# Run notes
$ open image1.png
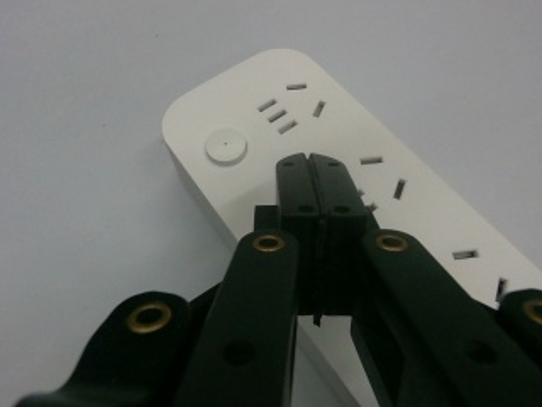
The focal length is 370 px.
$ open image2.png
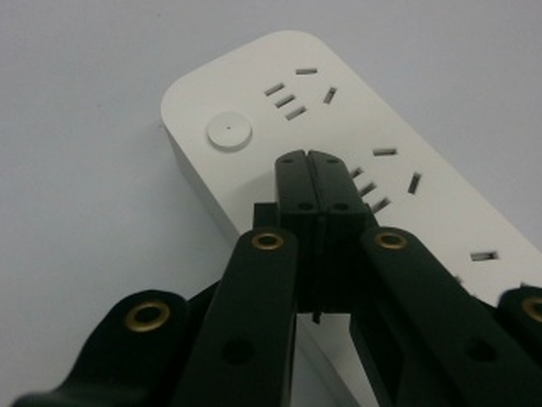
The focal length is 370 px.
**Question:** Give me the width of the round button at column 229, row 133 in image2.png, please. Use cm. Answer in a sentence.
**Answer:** From the image, the width of the round button at column 229, row 133 in image2.png is estimated at 1.4 cm.

